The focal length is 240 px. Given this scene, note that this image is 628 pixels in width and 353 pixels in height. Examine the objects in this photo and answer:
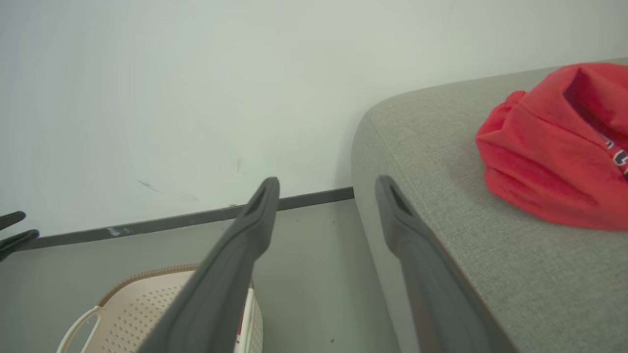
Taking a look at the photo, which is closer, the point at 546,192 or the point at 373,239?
the point at 546,192

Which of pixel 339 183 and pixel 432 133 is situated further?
pixel 339 183

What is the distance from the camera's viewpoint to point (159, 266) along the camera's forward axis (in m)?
0.642

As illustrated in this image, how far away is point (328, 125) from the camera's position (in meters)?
0.565

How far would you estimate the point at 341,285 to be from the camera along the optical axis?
0.542 m

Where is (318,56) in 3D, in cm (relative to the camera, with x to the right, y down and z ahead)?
(0.9, -23.2, 46.3)

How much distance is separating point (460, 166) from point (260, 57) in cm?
39.3

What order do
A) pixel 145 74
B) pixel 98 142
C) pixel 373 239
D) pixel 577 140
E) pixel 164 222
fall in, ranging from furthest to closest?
pixel 164 222, pixel 98 142, pixel 145 74, pixel 373 239, pixel 577 140

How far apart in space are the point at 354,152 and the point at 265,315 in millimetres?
392

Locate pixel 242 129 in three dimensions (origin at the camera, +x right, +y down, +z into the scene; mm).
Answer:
(-163, -108, 555)

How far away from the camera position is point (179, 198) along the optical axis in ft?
2.229

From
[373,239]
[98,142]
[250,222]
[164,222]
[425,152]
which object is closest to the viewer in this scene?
[250,222]

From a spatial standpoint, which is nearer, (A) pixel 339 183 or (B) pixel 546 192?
(B) pixel 546 192

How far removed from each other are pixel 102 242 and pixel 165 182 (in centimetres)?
34.7

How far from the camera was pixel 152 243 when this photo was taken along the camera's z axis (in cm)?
71.4

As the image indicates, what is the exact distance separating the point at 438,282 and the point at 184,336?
0.196ft

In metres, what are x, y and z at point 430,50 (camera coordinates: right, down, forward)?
(0.229, -0.247, 0.467)

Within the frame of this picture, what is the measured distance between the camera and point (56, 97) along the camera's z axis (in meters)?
0.475

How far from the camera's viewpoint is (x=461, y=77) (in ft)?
1.661

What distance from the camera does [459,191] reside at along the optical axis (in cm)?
24.2

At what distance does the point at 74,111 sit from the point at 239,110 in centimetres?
35.2

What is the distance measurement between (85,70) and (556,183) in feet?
2.336

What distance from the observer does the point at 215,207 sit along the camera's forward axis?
0.714m
